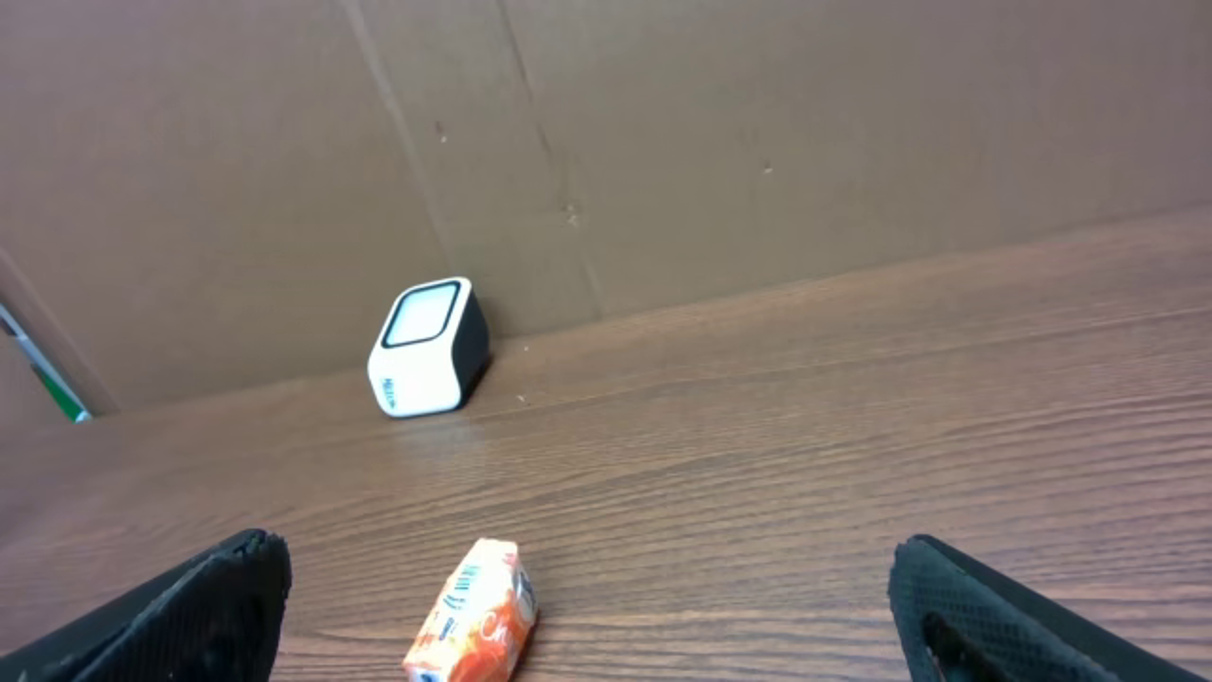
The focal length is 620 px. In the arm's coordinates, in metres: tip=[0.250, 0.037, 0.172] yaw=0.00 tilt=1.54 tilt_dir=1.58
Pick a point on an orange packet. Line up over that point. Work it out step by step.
Orange packet: pixel (478, 626)
Going straight down, the gripper lands: below the image
Offset right in the image ≈ -0.101 m
Offset up in the image ≈ 0.121 m
Image right, in the arm's axes = (cos(yaw), sin(yaw)) = (cos(0.00), sin(0.00)) = (1.000, 0.000)
Image up, in the arm's axes = (-sin(yaw), cos(yaw)) = (0.000, 1.000)
Move = offset right × image right + offset up × image up = -0.101 × (1.000, 0.000) + 0.121 × (0.000, 1.000) = (-0.101, 0.121) m
New position = tip + move = (0.250, 0.037) + (-0.101, 0.121) = (0.149, 0.158) m
Length of the move = √((-0.101)² + 0.121²) = 0.158 m
Lined up before moving (within 0.02 m)? 0.158 ≥ 0.02, so no
